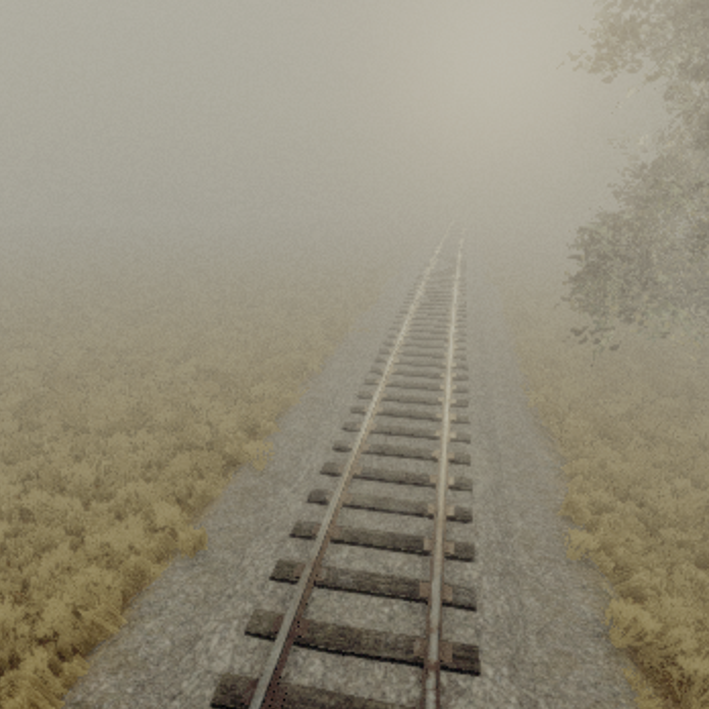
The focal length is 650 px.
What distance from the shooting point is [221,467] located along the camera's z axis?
11785 mm

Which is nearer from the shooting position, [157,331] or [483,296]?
[157,331]

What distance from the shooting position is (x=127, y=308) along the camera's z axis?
25.6 meters

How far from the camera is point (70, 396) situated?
1422cm

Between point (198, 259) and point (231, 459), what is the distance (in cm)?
3165

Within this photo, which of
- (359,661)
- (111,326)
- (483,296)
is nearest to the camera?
(359,661)

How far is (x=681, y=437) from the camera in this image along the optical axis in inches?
560

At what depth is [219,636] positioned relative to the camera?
6.78 metres

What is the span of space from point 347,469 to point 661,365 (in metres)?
13.8

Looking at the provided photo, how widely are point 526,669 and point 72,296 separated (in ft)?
89.3

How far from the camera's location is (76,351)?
18.5 m

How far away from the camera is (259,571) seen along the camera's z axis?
316 inches

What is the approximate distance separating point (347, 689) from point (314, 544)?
234cm

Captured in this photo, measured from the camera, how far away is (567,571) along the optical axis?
885 cm

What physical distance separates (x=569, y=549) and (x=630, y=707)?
2805mm

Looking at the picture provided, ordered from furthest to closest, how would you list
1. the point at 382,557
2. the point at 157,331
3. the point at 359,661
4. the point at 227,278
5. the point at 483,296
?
1. the point at 227,278
2. the point at 483,296
3. the point at 157,331
4. the point at 382,557
5. the point at 359,661

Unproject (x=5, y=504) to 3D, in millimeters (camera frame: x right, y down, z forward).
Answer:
(-5679, 2427, 9848)

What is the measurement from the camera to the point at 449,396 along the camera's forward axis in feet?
48.6

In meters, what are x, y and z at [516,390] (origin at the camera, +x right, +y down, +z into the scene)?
(3.97, 0.96, 16.83)

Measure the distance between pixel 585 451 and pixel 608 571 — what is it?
467cm

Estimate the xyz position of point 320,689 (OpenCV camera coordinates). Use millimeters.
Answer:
(-333, 3258, 6039)

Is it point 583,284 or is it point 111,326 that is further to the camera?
point 111,326

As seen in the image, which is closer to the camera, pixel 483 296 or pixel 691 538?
pixel 691 538
